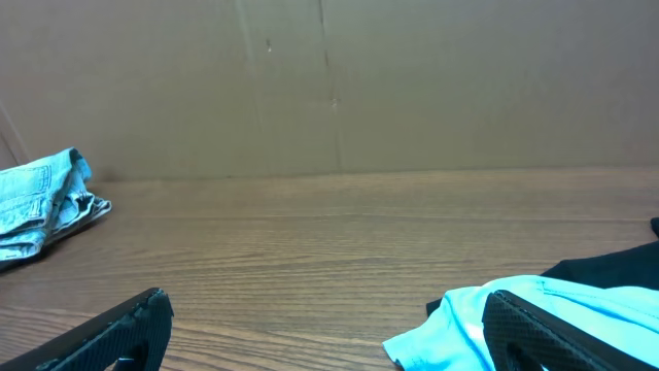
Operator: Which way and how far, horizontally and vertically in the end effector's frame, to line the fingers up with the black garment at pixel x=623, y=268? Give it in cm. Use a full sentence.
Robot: It's 29.0 cm to the right and 13.9 cm down in the gripper's frame.
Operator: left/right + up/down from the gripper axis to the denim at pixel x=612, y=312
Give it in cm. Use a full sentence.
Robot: Move the gripper 23.8 cm to the right and 14.2 cm down.
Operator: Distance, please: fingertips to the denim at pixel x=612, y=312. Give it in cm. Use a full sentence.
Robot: From the fingertips, the distance to the denim at pixel x=612, y=312 comes to 31.0 cm.
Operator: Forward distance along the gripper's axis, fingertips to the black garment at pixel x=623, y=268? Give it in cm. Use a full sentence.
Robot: The forward distance from the fingertips along the gripper's axis to the black garment at pixel x=623, y=268 is 19.2 cm.
